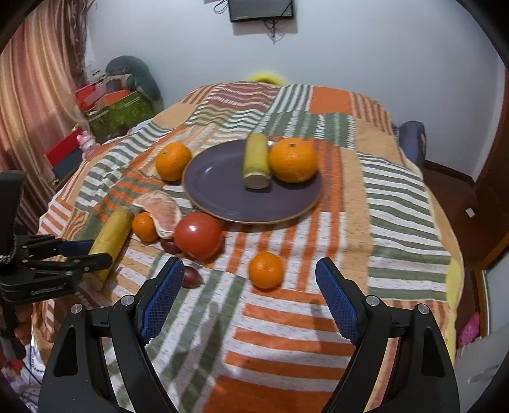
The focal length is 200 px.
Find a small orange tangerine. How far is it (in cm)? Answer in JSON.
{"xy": [266, 270], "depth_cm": 16.6}
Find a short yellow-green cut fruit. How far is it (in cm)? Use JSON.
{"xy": [256, 160], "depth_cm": 25.3}
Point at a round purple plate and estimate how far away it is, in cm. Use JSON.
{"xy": [219, 187], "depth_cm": 26.1}
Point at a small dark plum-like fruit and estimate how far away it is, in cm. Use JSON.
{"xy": [192, 276], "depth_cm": 16.9}
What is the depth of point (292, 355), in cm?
12.7
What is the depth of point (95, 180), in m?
0.310
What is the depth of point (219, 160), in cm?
30.1
